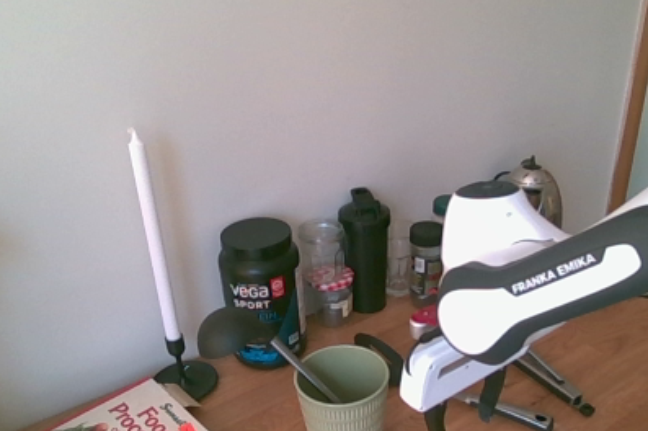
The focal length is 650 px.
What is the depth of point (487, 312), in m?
0.577
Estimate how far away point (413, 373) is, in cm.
73.8
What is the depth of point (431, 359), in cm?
72.8
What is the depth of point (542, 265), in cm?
53.2
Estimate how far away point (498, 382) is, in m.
0.850
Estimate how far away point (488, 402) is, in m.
0.866
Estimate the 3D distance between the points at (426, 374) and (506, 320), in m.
0.187
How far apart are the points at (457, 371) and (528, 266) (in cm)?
25.6
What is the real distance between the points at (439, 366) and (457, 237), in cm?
15.4
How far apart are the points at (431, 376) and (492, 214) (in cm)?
20.0
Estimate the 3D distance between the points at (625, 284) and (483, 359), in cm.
16.2
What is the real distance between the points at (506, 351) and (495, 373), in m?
0.258
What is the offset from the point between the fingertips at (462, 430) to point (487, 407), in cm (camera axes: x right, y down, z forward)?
3.4, -2.9, 0.7
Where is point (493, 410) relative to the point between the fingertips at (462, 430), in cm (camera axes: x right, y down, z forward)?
4.3, -2.5, 0.7
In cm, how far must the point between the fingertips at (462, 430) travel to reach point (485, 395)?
5.5
